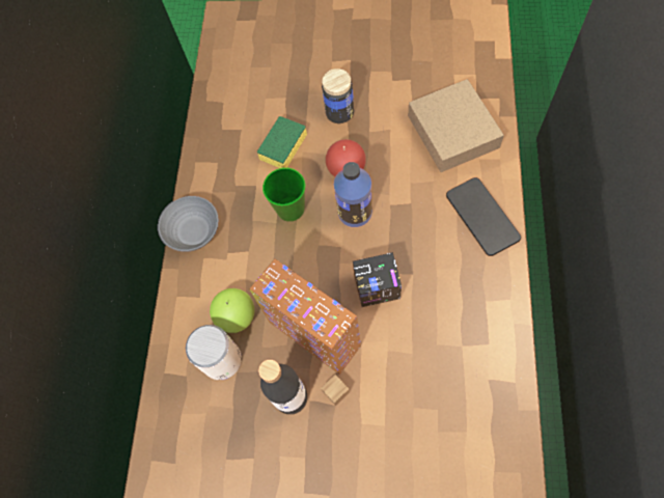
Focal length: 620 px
How far is it from the phone located at (482, 217) over to the jar located at (337, 95) (cm)? No need to be exact. Spell it out.
Answer:
thirty-seven centimetres
What's the distance from my viewpoint to the box located at (307, 315) (cm)? No need to be exact. Spell it out.
Answer:
ninety-six centimetres
What distance separates the spot at (324, 287) from the camera (cm)? No need to be exact. Spell it out.
Answer:
one hundred eighteen centimetres
What's the front-to-back distance from the bottle located at (282, 387) to the jar located at (337, 95), relative to the camera (cm)? No need to be exact. Spell it out.
Answer:
twenty-nine centimetres
Does the spot at (601, 323) appear deeper in the image than the spot at (376, 287)? Yes or no?
Answer:
yes
